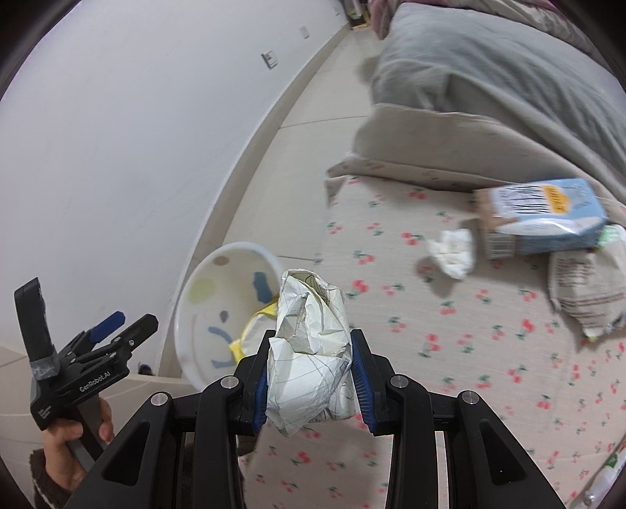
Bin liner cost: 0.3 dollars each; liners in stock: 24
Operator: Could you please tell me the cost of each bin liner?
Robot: 0.3 dollars
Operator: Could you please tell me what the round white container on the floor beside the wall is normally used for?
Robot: It is normally used for holding rubbish until it is thrown away.
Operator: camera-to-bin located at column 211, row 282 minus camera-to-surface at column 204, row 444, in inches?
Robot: 10.7 inches
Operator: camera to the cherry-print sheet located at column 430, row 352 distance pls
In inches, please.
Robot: 6.3 inches
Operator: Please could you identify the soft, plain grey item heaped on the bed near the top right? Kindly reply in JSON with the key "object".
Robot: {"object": "blanket"}
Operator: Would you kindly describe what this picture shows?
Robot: A gripper holds a crumpled piece of white paper above a bin next to a bed with a patterned sheet, where a blue packet and other crumpled items are lying.
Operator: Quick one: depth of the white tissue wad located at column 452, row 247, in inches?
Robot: 6.4 inches
